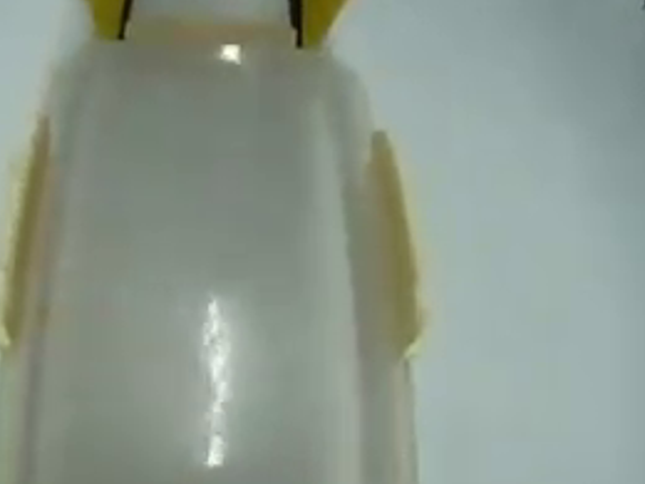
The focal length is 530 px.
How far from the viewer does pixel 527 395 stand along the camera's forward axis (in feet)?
0.520

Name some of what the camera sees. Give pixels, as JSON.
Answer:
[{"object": "clear plastic container", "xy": [209, 323]}]

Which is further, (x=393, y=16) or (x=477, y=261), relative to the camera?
(x=393, y=16)

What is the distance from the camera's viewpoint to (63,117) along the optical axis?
14.8cm

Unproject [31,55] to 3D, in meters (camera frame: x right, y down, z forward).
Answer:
(-0.112, -0.082, 0.181)

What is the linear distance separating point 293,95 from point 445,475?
127mm

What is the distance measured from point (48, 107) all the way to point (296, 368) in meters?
0.119

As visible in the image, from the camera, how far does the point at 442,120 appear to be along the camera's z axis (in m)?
0.206

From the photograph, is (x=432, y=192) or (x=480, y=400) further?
(x=432, y=192)

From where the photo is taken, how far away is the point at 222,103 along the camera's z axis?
161 millimetres

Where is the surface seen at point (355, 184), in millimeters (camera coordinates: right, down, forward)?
(10, -17, 159)

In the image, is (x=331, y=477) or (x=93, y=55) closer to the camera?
(x=331, y=477)

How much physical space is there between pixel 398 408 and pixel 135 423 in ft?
0.221

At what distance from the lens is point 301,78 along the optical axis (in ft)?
0.574

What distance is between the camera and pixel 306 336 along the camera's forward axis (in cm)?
13.2

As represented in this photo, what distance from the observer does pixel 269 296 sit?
13.4 centimetres

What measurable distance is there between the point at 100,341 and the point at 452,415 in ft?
0.339

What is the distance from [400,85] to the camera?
21.0cm
